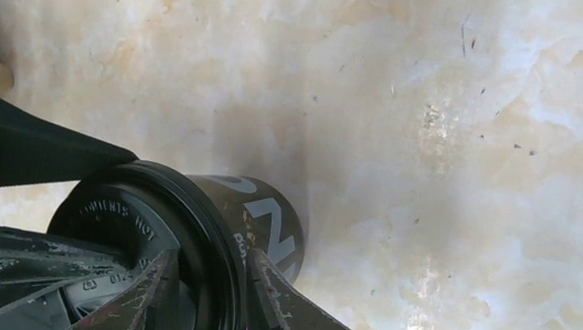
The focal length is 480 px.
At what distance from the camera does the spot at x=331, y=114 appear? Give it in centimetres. Roughly 22.8 centimetres
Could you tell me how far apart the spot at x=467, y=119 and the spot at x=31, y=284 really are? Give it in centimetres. Roughly 18.1 centimetres
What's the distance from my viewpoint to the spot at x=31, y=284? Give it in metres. Roughly 0.163 metres
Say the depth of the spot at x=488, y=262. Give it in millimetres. Roughly 204 millimetres
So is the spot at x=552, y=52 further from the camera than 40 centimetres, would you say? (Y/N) N
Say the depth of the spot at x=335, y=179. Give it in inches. Roughly 9.1 inches
